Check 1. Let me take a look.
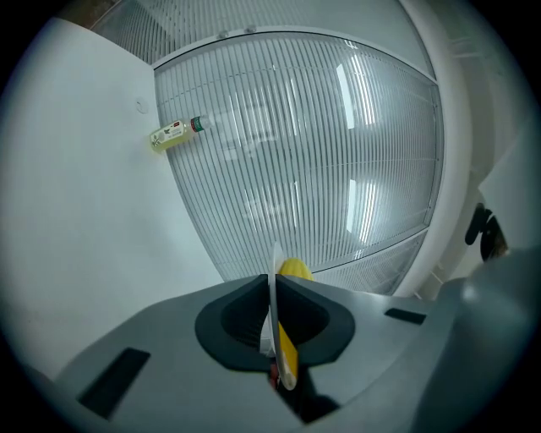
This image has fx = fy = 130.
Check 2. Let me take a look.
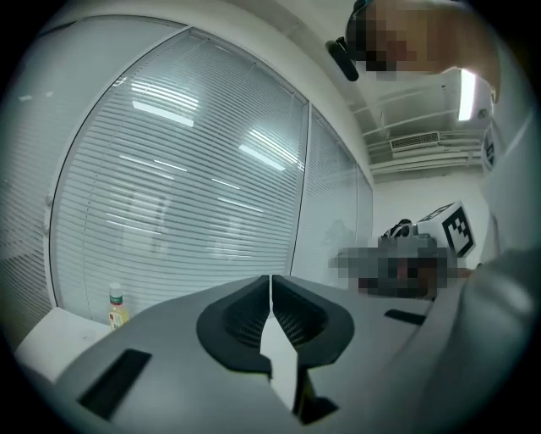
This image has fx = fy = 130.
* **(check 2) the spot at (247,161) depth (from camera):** 53.6cm
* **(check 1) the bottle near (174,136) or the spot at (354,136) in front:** the bottle near (174,136)
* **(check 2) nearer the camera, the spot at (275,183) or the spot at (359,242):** the spot at (275,183)
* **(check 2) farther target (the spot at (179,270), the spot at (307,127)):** the spot at (307,127)
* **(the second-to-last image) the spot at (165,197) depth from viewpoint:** 32.7cm
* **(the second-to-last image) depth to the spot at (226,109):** 32.8cm
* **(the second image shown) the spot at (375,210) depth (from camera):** 190.4cm
